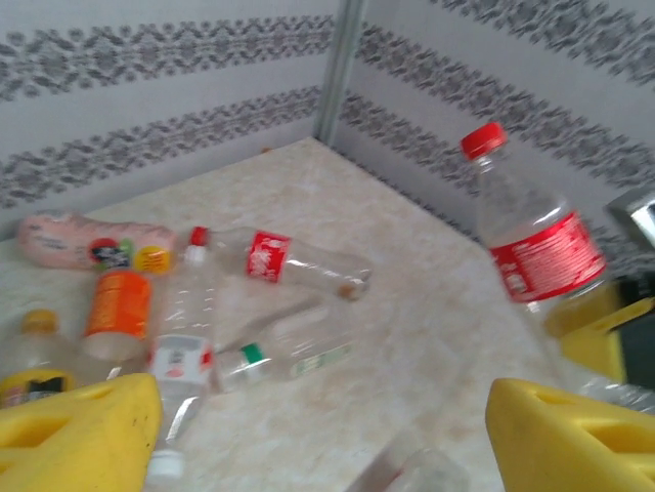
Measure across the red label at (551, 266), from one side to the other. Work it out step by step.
True span: about 4.5 cm
Edge pixels: (537, 232), (563, 294)
Span in pixels = sqrt((563 - 537)^2 + (294 - 232)^2) = 67 px
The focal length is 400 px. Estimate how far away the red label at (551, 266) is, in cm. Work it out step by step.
Distance from the camera = focal length * true span / span in pixels = 400 * 4.5 / 67 = 26.9 cm
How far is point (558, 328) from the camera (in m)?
0.291
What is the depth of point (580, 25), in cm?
55.0
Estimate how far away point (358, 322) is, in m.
0.531
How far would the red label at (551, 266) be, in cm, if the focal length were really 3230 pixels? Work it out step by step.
Distance from the camera = focal length * true span / span in pixels = 3230 * 4.5 / 67 = 216.9 cm
